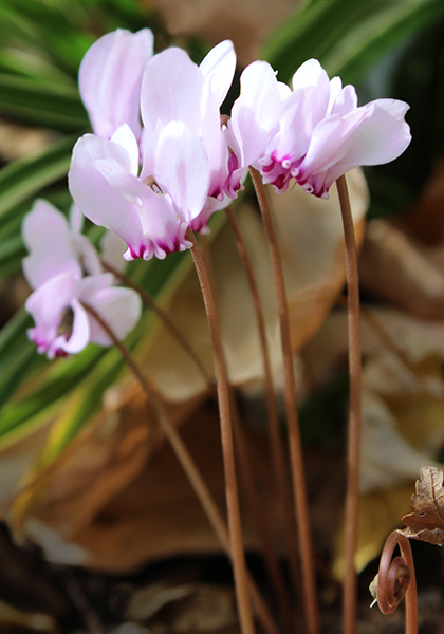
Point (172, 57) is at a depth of 15.6 centimeters.
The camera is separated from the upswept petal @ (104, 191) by 15.6 centimeters.
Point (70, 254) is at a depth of 20.0 centimeters.
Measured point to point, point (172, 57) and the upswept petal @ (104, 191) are 2.6 centimeters apart.
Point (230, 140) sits 15.6 centimeters from the camera.
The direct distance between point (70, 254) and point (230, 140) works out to 5.8 centimeters.
